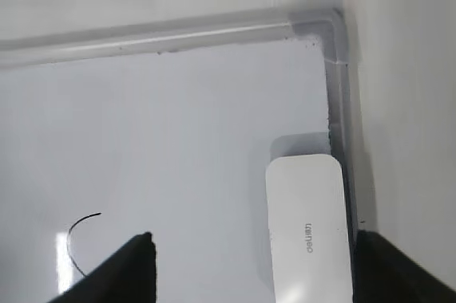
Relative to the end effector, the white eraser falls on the right.
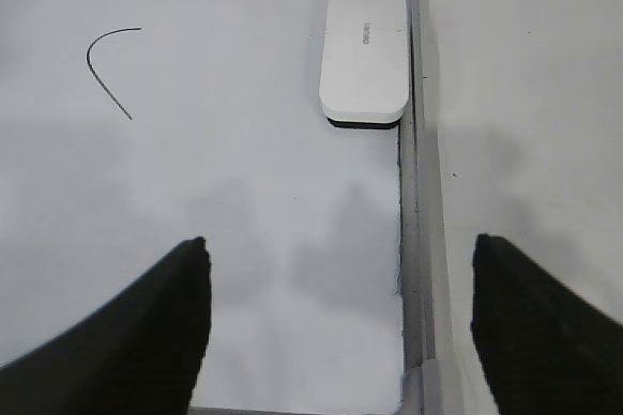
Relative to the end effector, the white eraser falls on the right.
